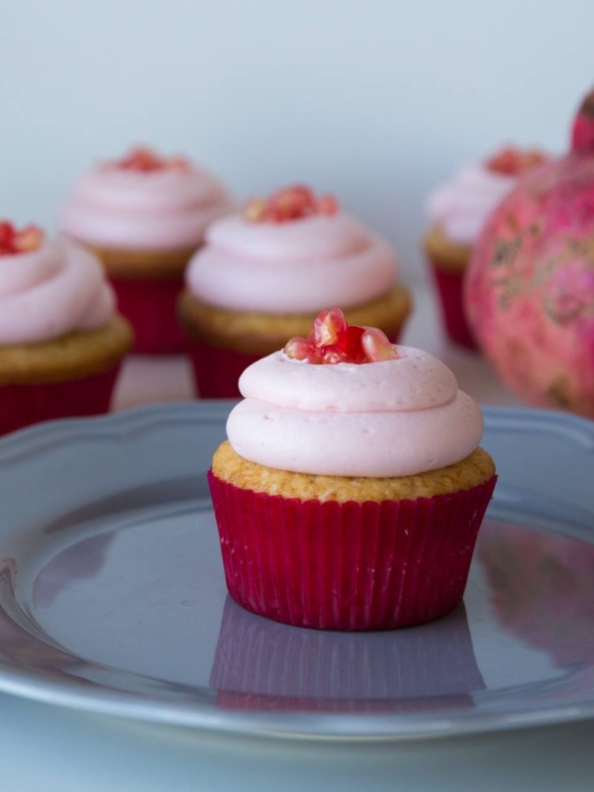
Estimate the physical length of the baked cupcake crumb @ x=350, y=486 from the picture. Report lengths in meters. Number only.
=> 0.065
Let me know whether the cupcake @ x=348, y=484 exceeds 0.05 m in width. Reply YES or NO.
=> YES
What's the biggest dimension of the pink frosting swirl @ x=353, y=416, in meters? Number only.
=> 0.060
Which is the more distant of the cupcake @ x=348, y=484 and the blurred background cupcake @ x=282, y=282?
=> blurred background cupcake
